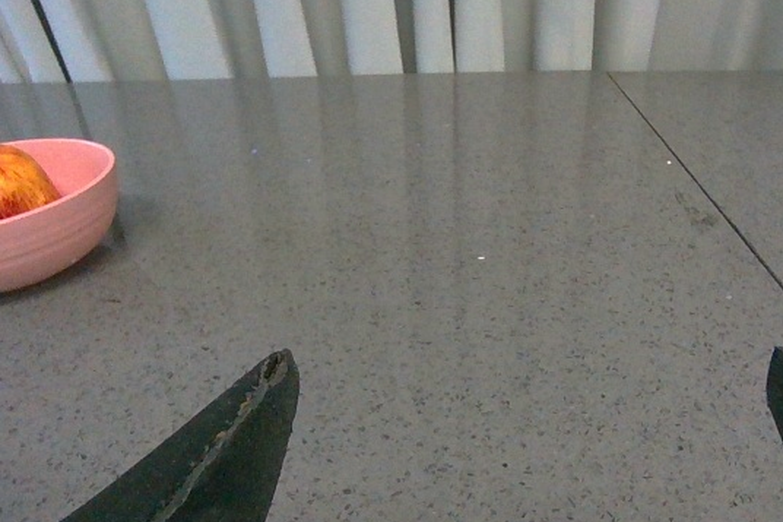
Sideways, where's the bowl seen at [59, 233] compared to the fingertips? left 22.5cm
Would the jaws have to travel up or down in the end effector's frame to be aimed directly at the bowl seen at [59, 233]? down
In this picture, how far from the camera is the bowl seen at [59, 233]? about 30.4cm
